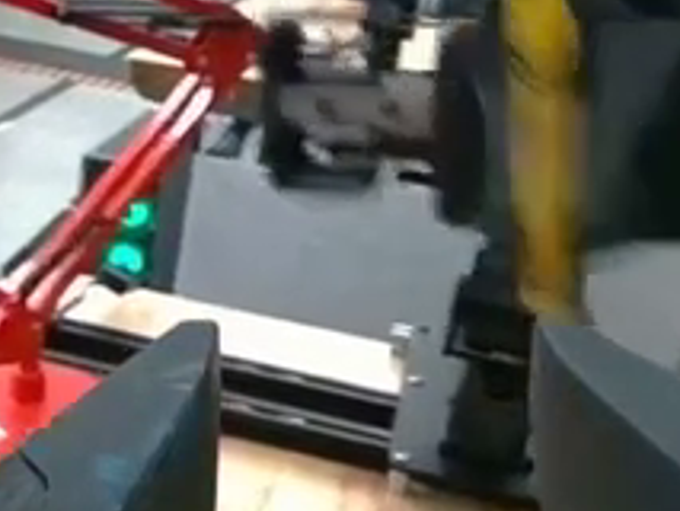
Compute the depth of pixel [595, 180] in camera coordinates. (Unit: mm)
approximately 243 millimeters
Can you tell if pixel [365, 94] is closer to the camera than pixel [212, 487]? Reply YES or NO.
NO
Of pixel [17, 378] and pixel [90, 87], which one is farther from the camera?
pixel [90, 87]
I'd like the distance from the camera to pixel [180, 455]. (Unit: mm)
approximately 82 millimeters
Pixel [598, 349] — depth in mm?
approximately 100 millimeters
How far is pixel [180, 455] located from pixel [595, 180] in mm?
approximately 180 millimeters
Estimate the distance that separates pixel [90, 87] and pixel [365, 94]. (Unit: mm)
approximately 4580 millimeters
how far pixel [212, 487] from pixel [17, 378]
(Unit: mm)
approximately 585 millimeters
